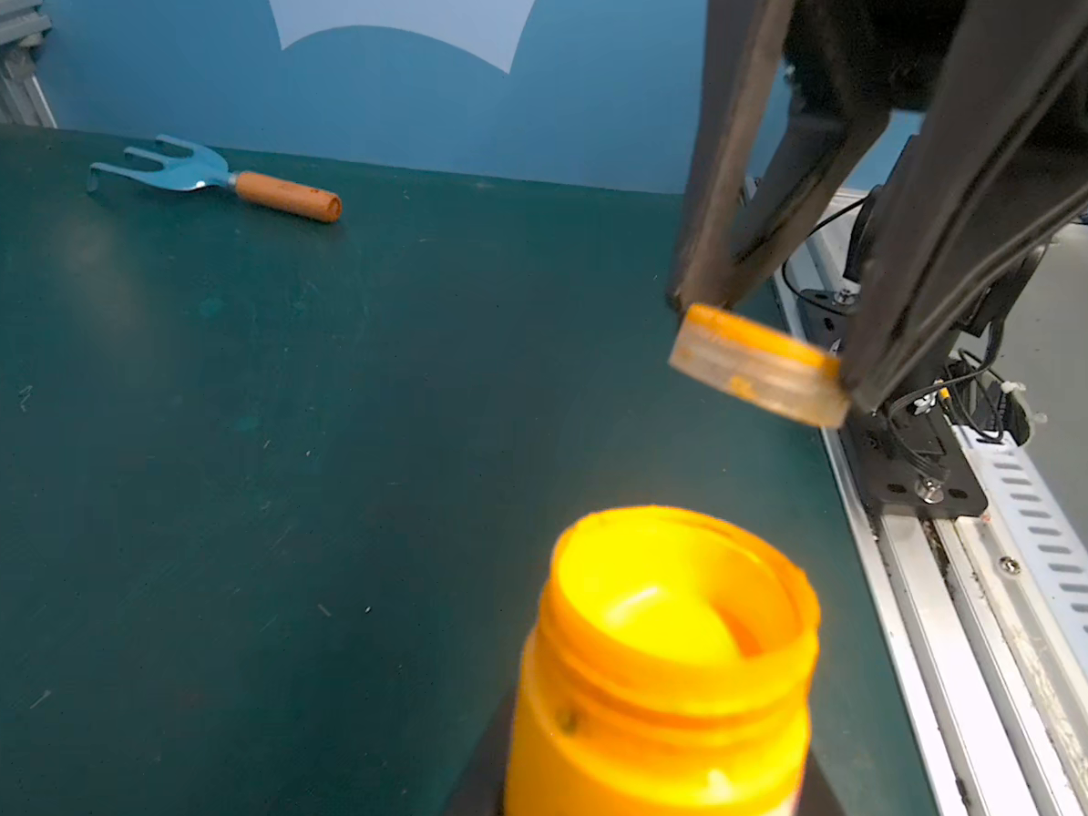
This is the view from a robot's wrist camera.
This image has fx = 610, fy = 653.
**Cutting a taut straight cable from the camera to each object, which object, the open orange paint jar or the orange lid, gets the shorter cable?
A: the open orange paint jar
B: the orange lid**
A

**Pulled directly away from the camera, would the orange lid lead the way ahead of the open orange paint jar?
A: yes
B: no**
A

